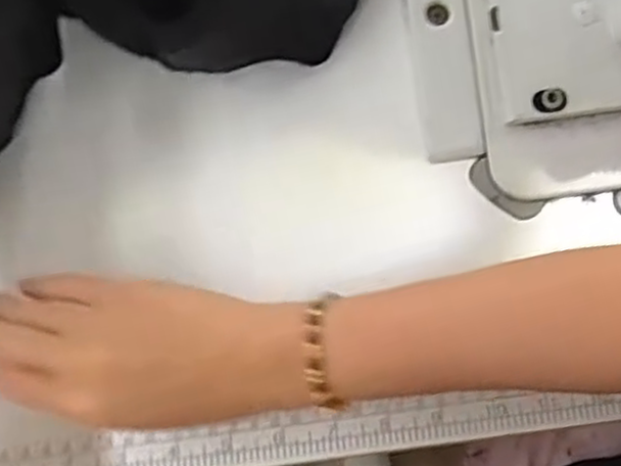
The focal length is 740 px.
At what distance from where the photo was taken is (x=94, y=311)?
354 millimetres

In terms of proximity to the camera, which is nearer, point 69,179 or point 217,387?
point 217,387

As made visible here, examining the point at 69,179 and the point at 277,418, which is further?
the point at 69,179

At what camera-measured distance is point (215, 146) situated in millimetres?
429

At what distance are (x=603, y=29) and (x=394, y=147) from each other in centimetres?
12.3

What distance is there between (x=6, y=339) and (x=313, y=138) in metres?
0.173

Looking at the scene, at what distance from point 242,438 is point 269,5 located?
216 millimetres

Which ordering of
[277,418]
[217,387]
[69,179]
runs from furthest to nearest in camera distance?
[69,179] > [277,418] > [217,387]

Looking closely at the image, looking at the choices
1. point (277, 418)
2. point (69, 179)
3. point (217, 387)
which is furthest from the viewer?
point (69, 179)

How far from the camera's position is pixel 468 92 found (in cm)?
38.6

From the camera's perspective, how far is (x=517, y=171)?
374 millimetres

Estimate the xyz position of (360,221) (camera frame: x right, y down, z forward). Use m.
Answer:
(0.027, -0.006, 0.391)

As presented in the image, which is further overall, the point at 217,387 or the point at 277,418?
the point at 277,418

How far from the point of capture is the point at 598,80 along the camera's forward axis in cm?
36.2

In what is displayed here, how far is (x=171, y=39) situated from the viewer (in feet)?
1.322

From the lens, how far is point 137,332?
0.343 metres

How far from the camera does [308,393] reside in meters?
0.327

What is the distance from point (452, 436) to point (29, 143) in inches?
10.59

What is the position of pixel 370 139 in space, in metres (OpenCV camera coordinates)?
(0.034, -0.049, 0.406)

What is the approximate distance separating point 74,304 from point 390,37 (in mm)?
208

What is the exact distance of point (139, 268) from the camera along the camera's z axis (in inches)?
16.03

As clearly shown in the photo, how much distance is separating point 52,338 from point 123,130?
134mm

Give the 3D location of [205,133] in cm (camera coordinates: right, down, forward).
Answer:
(-5.2, -5.2, 43.2)
